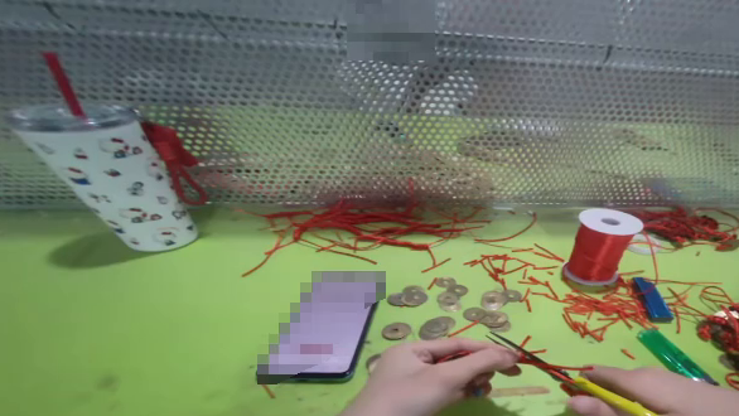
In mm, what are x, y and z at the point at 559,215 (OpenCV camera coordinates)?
(274, 6, 556)

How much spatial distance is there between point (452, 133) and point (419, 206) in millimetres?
264

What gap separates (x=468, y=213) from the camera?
0.593 metres

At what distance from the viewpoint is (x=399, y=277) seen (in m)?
0.451

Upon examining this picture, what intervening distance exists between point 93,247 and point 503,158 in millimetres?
649

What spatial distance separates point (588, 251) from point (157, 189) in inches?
18.07

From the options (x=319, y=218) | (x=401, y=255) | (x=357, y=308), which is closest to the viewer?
(x=357, y=308)

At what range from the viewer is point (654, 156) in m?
0.825

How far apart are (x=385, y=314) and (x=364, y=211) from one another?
0.831 ft

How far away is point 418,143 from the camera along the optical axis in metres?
0.711

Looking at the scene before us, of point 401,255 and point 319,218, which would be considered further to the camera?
point 319,218

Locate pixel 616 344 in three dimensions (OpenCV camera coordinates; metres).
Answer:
(0.221, 0.164, 0.303)

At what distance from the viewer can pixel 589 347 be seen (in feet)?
1.002

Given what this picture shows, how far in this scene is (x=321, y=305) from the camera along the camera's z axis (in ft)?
1.327

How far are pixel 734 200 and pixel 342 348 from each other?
2.379 ft

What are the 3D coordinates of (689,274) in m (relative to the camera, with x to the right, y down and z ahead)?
(0.395, 0.100, 0.407)

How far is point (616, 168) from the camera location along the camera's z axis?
78.0cm

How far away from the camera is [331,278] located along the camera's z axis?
0.431 m

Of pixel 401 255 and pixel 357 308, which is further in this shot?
pixel 401 255

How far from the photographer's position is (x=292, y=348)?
350 mm

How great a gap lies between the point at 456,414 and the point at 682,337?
0.242 meters

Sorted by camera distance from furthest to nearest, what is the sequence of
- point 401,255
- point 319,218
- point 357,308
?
1. point 319,218
2. point 401,255
3. point 357,308
